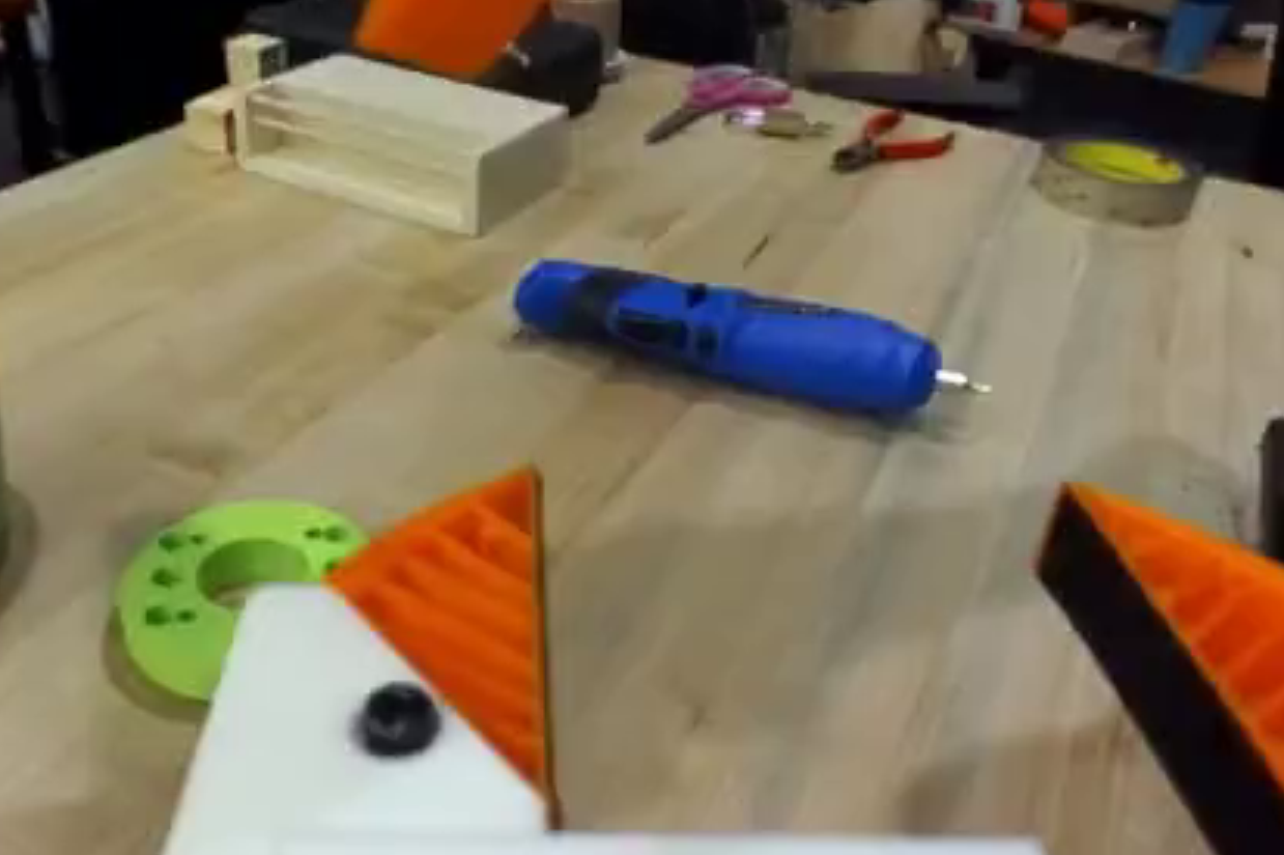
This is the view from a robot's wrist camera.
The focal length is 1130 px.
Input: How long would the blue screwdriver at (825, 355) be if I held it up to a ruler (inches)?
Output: Around 9.4 in.
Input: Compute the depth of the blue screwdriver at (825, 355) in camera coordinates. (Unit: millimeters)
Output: Around 514 mm.
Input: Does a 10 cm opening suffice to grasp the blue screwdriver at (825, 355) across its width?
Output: Yes.
